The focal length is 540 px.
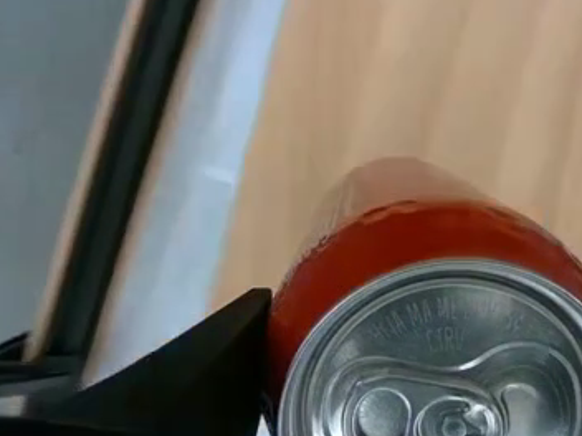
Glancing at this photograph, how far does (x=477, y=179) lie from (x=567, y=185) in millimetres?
40

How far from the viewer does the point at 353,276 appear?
0.254 feet

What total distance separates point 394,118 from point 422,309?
0.172 m

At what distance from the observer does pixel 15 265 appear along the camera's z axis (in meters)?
1.298

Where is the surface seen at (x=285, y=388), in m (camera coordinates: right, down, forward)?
(-0.001, 0.024, 0.077)

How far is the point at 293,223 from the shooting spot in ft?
0.813

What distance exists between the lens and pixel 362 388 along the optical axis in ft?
0.247

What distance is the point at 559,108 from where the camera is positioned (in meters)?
0.218

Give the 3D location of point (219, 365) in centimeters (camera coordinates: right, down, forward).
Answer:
(-1.0, 2.1, 7.7)

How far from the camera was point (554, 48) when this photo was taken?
21.6cm

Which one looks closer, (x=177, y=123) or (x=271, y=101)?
(x=271, y=101)

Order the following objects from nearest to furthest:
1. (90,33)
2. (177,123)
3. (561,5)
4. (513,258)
(513,258) → (561,5) → (177,123) → (90,33)

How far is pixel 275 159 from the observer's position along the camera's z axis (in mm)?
247

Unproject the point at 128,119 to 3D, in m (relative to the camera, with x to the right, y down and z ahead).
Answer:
(-0.083, -0.051, 0.294)

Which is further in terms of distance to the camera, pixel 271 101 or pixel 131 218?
pixel 131 218

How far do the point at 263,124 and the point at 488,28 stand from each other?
0.107 m

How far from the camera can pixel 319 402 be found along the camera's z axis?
77 millimetres

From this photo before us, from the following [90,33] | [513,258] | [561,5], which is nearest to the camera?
[513,258]

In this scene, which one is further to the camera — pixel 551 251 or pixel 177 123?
pixel 177 123

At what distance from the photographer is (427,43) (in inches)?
8.95

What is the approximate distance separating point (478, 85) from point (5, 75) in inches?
49.71

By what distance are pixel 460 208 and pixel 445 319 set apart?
2.0 cm

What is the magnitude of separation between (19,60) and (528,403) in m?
1.368
